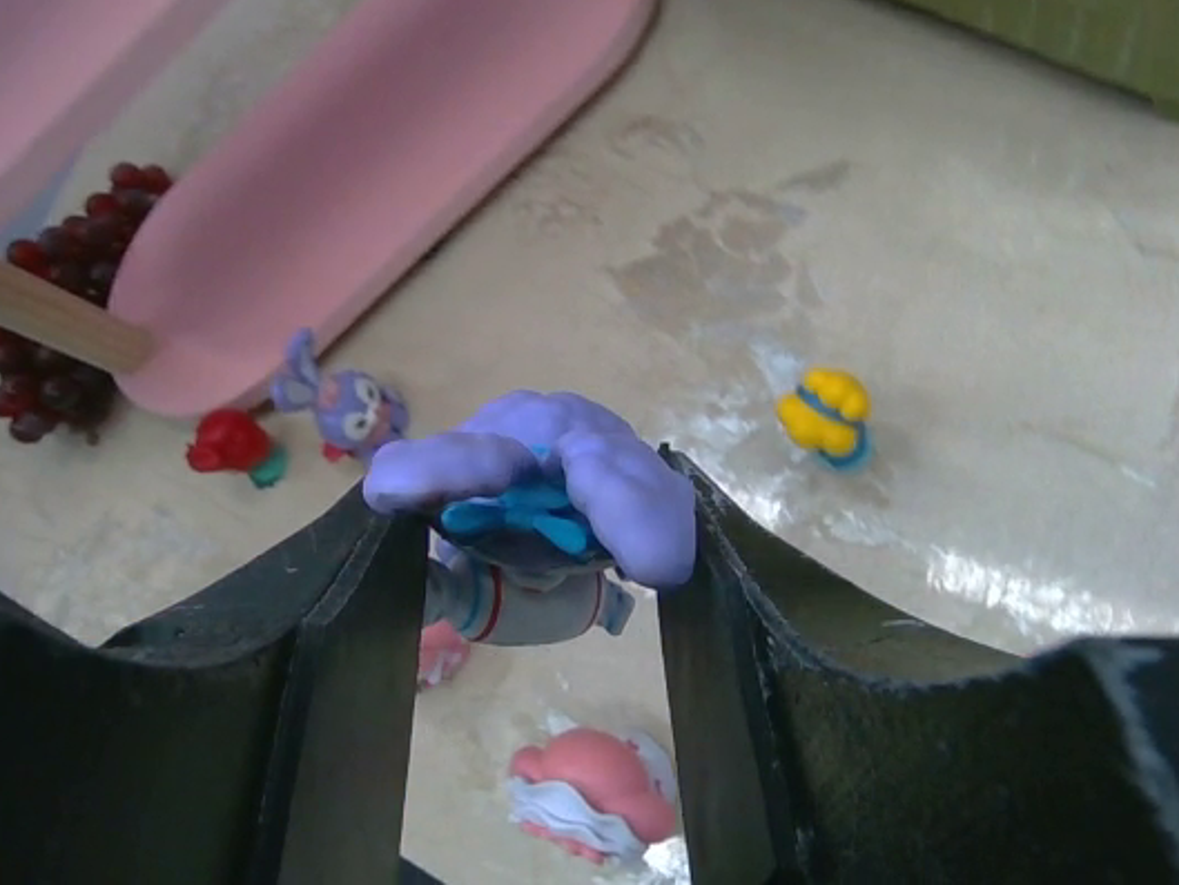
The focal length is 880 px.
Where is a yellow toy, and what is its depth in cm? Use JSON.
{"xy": [823, 415], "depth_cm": 30.1}
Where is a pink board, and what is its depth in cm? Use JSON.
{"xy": [511, 14], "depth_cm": 47.4}
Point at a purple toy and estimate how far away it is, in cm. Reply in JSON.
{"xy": [362, 415], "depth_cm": 39.9}
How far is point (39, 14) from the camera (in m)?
0.345
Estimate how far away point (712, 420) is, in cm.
36.8
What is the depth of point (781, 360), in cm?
36.4
